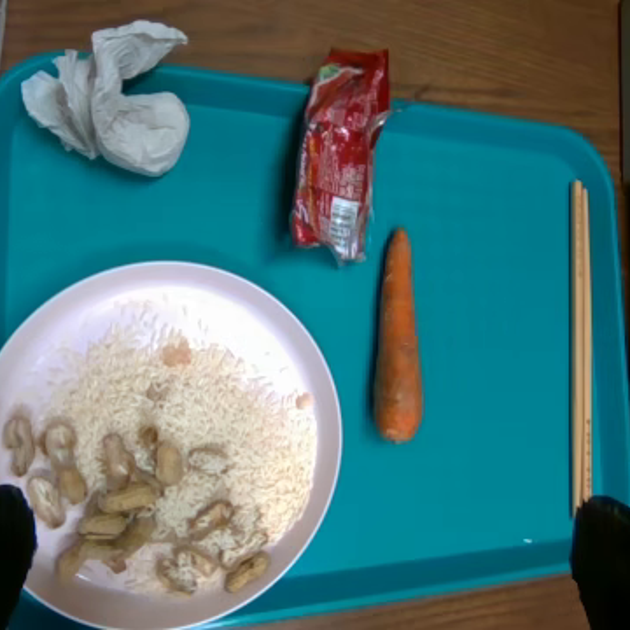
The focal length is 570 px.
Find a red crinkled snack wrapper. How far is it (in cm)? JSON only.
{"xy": [347, 105], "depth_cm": 33.7}
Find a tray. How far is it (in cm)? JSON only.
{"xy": [448, 518], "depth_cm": 36.1}
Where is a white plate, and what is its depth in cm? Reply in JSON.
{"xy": [226, 314], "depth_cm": 31.5}
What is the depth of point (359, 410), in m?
0.35
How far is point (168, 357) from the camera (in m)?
0.31
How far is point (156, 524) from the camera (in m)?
0.29
